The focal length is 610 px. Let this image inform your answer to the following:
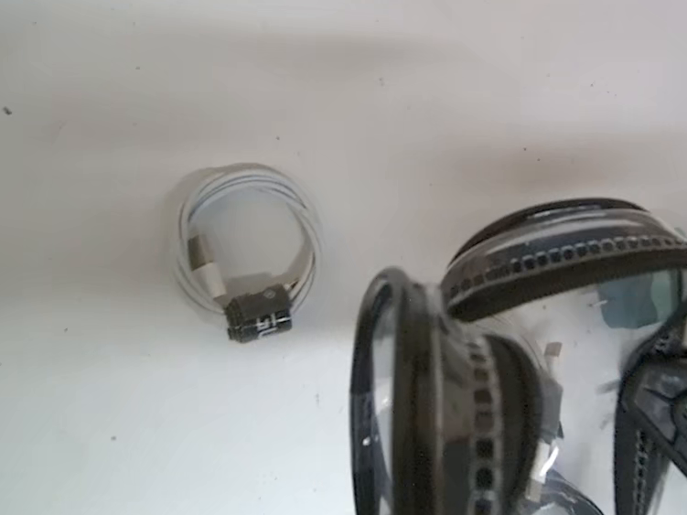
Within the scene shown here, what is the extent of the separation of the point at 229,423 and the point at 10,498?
0.08 m

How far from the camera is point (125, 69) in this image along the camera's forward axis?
0.881 feet

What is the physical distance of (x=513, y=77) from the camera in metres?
0.30

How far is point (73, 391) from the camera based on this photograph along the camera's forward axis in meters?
0.25

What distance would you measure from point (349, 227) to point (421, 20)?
10.6 centimetres

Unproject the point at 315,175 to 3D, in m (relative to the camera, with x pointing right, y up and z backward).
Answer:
(-0.011, 0.036, -0.280)

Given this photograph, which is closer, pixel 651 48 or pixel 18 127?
pixel 18 127

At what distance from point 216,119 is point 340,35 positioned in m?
0.07

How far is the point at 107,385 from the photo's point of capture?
256 mm

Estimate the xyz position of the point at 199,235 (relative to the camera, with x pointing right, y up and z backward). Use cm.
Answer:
(-5.7, 1.0, -26.6)

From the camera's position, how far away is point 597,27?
1.047ft

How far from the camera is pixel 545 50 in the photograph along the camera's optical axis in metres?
0.31

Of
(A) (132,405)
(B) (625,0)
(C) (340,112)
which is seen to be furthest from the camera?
(B) (625,0)

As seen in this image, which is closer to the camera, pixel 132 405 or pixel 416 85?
pixel 132 405

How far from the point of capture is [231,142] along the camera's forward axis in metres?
0.27

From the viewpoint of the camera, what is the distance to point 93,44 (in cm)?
26.7

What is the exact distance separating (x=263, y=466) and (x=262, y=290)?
66 millimetres
